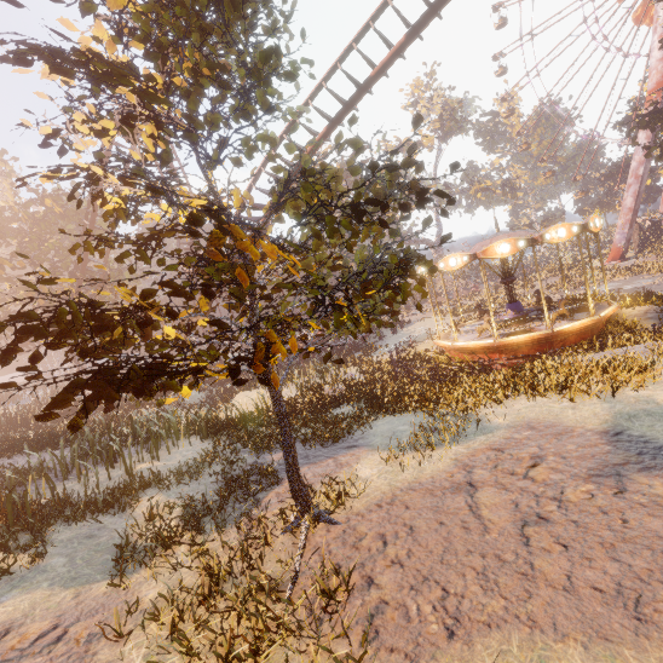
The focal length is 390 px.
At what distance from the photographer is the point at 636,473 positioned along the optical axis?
537 cm

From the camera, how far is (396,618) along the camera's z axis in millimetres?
4087

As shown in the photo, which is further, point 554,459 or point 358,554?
point 554,459

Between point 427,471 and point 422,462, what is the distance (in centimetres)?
37

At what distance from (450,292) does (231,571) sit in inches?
2140

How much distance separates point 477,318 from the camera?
72.7 feet

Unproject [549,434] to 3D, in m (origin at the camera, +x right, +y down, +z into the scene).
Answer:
(4.11, 1.96, 7.12)

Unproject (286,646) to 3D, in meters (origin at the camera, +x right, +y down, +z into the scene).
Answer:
(-0.47, 3.30, 3.94)

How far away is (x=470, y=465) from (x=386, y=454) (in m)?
1.91

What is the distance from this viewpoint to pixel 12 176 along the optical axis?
34631 millimetres

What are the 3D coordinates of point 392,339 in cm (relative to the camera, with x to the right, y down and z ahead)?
(517, 73, 3235)

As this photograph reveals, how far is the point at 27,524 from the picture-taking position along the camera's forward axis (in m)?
7.55

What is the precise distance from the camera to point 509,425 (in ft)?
26.1

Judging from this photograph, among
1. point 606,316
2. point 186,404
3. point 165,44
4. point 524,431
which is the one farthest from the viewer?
point 186,404

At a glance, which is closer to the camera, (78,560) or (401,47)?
(78,560)

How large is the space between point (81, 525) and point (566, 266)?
5138cm

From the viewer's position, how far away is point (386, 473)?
7373 mm

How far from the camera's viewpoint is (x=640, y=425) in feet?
21.6

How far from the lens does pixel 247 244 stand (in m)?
3.22

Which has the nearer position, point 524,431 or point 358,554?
point 358,554

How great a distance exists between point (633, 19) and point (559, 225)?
148 ft

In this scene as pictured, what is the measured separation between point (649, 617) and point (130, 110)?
7.64 meters

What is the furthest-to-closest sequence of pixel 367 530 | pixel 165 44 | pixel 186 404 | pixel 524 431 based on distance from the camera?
1. pixel 186 404
2. pixel 524 431
3. pixel 367 530
4. pixel 165 44
